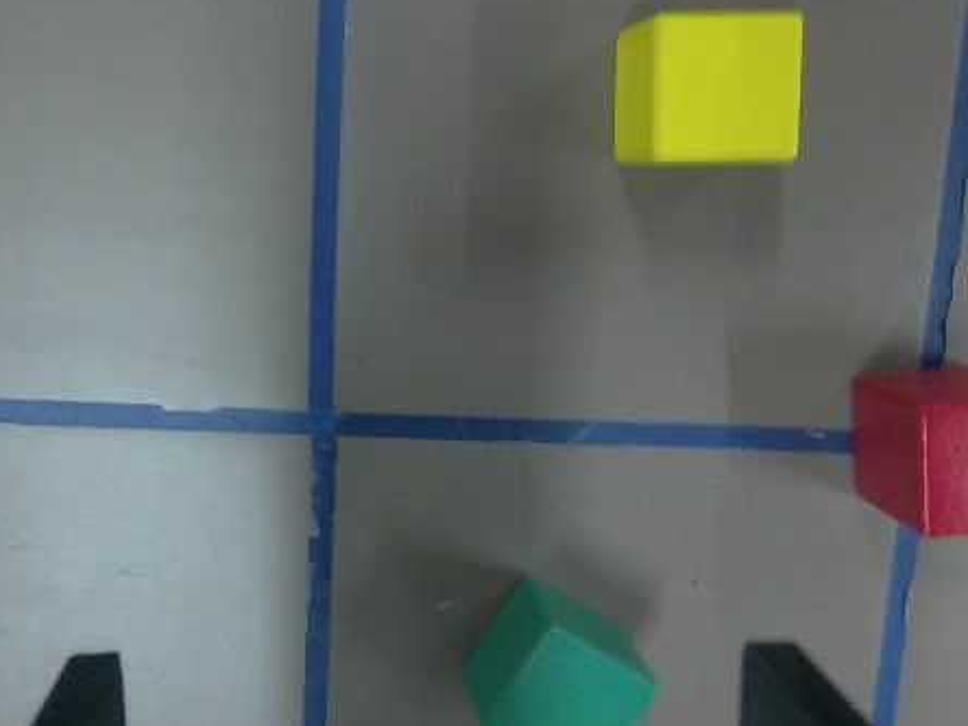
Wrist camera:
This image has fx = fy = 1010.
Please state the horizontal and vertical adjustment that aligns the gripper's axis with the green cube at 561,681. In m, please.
0.06 metres right and 0.10 metres down
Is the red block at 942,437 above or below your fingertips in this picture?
Above
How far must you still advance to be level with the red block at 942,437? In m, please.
0.20 metres
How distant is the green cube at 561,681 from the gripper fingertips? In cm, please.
22 centimetres
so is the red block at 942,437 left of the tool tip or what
No
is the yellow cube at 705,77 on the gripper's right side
Yes
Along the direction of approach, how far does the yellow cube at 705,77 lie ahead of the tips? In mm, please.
188 millimetres
